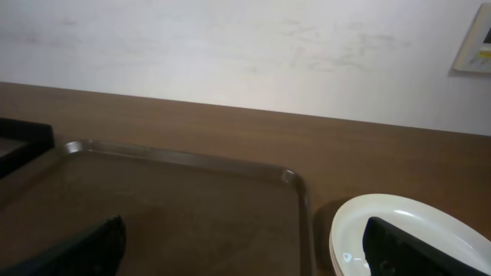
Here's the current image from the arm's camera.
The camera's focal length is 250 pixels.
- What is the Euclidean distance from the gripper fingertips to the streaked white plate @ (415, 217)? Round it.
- roughly 32 centimetres
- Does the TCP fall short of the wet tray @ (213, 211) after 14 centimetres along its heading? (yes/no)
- yes
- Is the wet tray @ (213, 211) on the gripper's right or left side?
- left
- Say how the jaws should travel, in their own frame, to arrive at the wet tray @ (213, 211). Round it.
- left by 4 centimetres; down by 15 centimetres; forward by 18 centimetres
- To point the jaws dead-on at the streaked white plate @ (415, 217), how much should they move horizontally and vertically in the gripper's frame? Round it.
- right by 22 centimetres; down by 15 centimetres
